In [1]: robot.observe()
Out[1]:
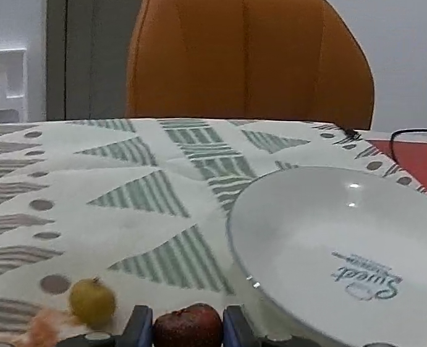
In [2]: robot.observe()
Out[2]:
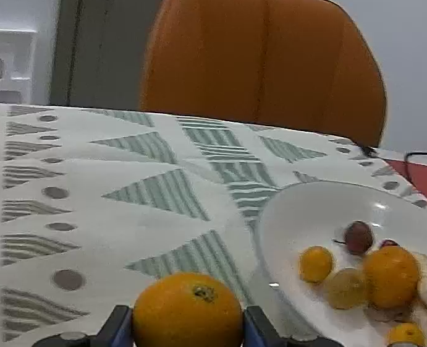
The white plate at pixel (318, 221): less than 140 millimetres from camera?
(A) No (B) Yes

A

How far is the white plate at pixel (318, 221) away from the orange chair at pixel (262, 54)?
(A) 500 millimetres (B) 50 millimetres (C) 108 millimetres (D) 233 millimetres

A

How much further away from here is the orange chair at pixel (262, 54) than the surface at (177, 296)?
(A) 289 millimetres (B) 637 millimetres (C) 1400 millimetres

B

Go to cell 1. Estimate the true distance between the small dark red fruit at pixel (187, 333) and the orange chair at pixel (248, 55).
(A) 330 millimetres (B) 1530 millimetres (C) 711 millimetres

C

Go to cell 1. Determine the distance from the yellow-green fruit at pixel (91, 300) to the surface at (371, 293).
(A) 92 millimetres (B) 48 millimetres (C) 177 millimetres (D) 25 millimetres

C

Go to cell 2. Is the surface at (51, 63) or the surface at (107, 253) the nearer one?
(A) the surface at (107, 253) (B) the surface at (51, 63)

A

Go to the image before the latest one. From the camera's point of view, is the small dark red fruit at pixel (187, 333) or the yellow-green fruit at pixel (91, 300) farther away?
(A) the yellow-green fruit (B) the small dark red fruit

A

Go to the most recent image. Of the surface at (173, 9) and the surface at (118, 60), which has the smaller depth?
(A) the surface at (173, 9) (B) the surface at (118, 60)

A

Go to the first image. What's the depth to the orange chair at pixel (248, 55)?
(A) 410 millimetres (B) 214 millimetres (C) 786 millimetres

C

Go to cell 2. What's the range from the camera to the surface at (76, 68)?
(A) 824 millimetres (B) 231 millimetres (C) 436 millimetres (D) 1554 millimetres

D

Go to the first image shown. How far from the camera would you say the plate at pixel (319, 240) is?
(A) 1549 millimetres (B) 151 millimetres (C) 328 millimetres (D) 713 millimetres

C

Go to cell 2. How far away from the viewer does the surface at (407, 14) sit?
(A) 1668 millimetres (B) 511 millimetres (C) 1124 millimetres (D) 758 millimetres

C

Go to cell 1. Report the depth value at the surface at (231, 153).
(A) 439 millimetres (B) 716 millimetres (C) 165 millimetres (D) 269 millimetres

A

